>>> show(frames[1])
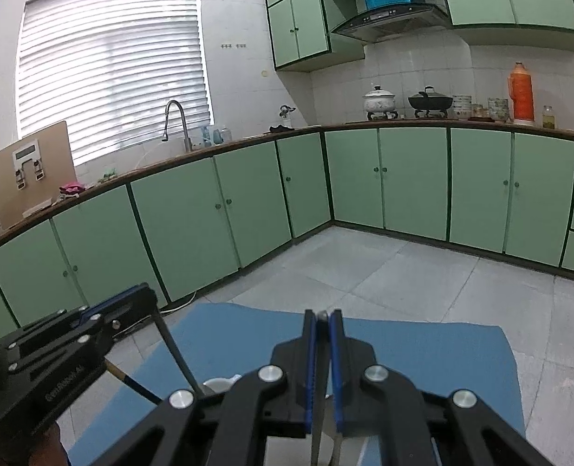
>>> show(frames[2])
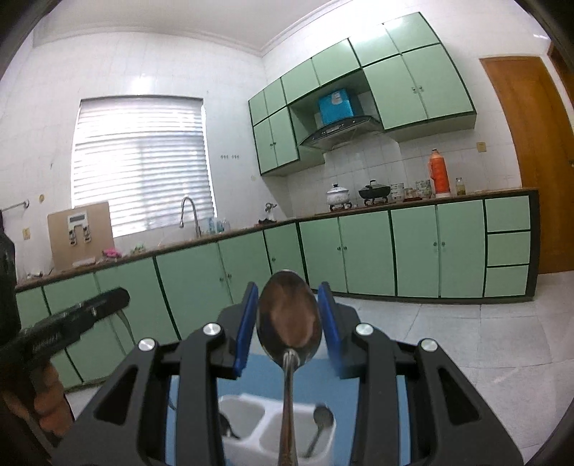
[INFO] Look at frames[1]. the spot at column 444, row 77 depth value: 1.60 m
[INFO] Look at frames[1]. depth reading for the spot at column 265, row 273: 1.74 m
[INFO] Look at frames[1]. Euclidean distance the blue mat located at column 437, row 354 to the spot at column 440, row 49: 2.11 m
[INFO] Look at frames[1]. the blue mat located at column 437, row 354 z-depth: 0.34 m
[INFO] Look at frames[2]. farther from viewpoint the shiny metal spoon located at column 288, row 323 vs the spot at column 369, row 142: The spot at column 369, row 142
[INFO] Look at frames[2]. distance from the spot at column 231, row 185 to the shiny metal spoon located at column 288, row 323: 2.37 m
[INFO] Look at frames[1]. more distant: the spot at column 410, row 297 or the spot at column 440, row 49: The spot at column 440, row 49
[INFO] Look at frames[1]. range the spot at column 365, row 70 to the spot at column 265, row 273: 1.83 m
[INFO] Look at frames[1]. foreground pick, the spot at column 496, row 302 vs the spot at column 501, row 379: The spot at column 501, row 379
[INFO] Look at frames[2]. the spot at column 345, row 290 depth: 1.94 m
